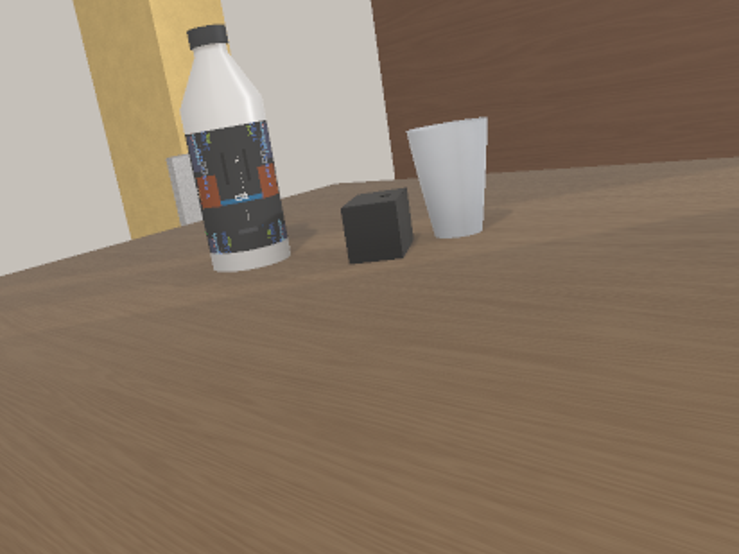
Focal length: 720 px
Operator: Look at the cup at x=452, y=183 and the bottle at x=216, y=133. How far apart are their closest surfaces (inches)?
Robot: 4.2 inches
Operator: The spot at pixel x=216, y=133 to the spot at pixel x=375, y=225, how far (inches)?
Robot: 5.6 inches
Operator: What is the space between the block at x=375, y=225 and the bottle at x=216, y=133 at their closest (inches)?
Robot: 2.5 inches
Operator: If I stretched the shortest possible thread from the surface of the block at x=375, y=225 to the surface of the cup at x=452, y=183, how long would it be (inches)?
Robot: 0.4 inches
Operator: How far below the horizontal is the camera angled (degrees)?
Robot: 13 degrees
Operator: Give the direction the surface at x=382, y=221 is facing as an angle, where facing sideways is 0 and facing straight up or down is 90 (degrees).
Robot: 0 degrees
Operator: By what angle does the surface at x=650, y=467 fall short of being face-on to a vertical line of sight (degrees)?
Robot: 0 degrees
